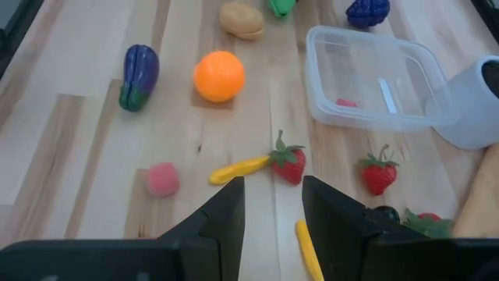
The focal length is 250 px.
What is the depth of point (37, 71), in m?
0.259
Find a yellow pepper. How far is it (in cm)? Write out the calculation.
Pixel: (246, 167)
Edges: (209, 180), (268, 160)
Span in the image = √((268 − 209)² + (180 − 160)²) = 62 px
Actual span ≈ 6.1 cm
Depth = focal length × actual span ÷ span in the image = 250 × 6.1 ÷ 62 = 24.6 cm
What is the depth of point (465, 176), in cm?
31.0
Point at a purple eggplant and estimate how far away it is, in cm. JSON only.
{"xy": [141, 69], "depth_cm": 25.0}
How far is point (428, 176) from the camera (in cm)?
29.9
